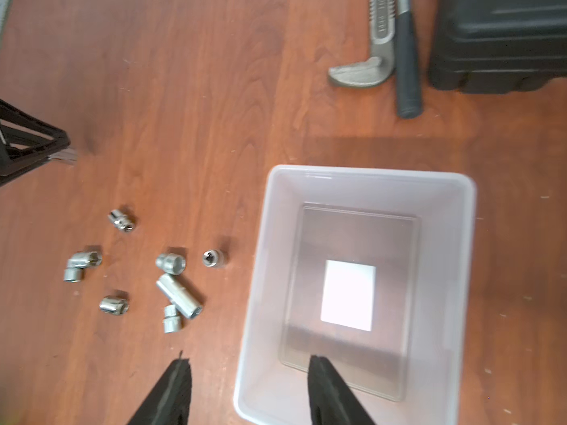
Input: how do i move the hand so it points straight at the black grip, left/right and up/down
Answer in a sentence.
Output: For a straight-on approach to the black grip, shift the end effector 122 mm right and 91 mm up.
Input: I need the distance from the fingertips to the longest socket at (190, 308). Answer in a sentence.
Output: Right now, the longest socket at (190, 308) is 168 mm from the gripper tips.
Input: How long is a straight line from the fingertips to the translucent storage box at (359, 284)? Answer in a sentence.
Output: The translucent storage box is located 143 mm from the end effector's fingertips.
Input: how far forward must the claw go to be level with the black grip
Answer in a sentence.
Output: Moving straight along its axis, the tool tip reaches the level of the black grip after 181 mm.
